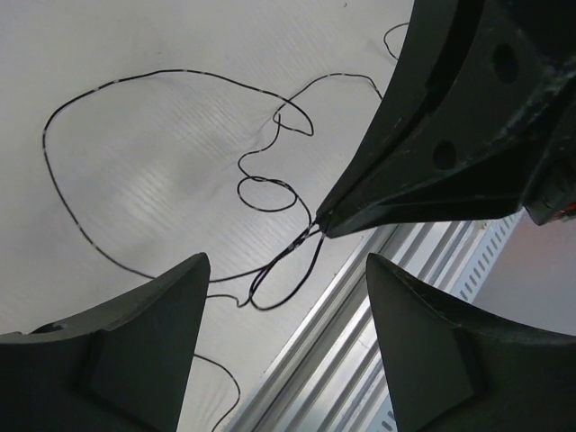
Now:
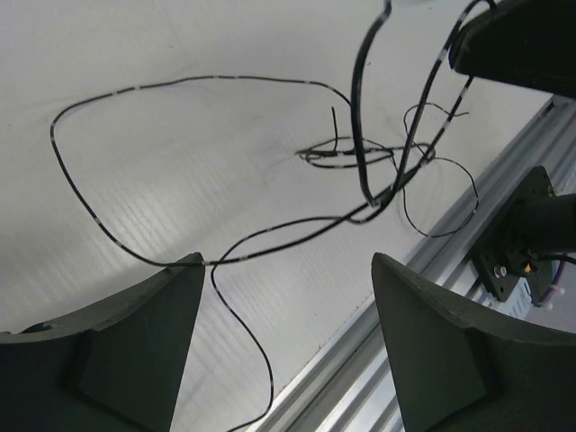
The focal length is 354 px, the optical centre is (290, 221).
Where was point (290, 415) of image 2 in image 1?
[319, 326]
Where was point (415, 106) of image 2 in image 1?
[399, 35]
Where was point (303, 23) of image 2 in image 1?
out of view
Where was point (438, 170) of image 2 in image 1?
hidden
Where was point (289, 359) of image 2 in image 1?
[312, 287]
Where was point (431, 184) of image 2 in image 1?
hidden
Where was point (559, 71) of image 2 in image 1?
moved
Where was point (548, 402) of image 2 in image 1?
on the gripper
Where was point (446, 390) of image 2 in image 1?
on the gripper
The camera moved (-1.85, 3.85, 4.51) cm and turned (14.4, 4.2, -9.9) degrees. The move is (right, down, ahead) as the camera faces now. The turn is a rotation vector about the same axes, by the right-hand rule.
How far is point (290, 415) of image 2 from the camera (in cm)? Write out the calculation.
In image 1: (319, 326)
Lens distortion: small
With the camera's turn undone = (319, 326) rotated by (-14.4, -4.2, 9.9) degrees = (266, 434)
Shift in x = 266 - 290 = -24 px
Pixels from centre = 266 - 290 = -24 px
Depth = (focal length × move right - pixels from centre × move ahead) / shift = (354 × (-1.85) - (-24) × 4.51) / (-24) = (-654.9 - (-108.24)) / (-24) = -546.66 / (-24) = 22.8 cm
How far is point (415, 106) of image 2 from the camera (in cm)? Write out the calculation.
In image 1: (399, 35)
Lens distortion: small
With the camera's turn undone = (399, 35) rotated by (-14.4, -4.2, 9.9) degrees = (383, 156)
Shift in y = 156 - 106 = 50 px
Pixels from centre = 156 - 221 = -65 px
Depth = (focal length × move down - pixels from centre × move ahead) / shift = (354 × 3.85 - (-65) × 4.51) / 50 = (1362.9 - (-293.15)) / 50 = 1656.05 / 50 = 33.1 cm
